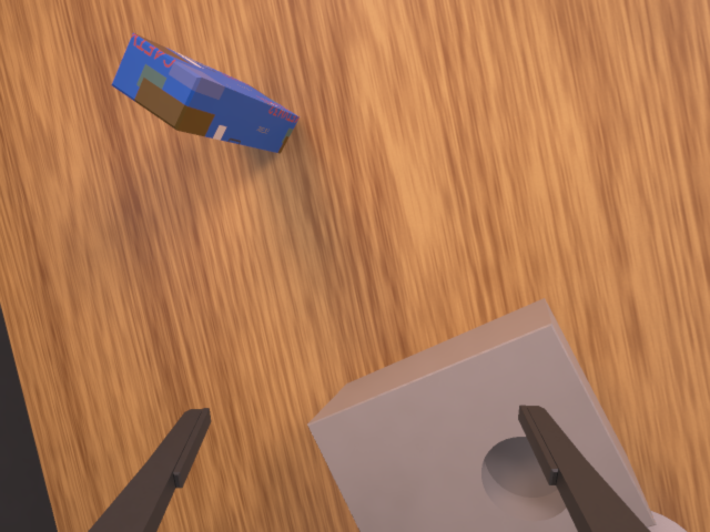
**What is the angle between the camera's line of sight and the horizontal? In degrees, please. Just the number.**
71

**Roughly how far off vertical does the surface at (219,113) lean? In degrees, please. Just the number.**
0

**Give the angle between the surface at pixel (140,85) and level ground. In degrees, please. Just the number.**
0

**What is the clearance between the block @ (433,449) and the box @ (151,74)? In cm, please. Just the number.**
10

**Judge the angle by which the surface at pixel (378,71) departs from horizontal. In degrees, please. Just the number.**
0

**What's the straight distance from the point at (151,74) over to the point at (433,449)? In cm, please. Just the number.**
15

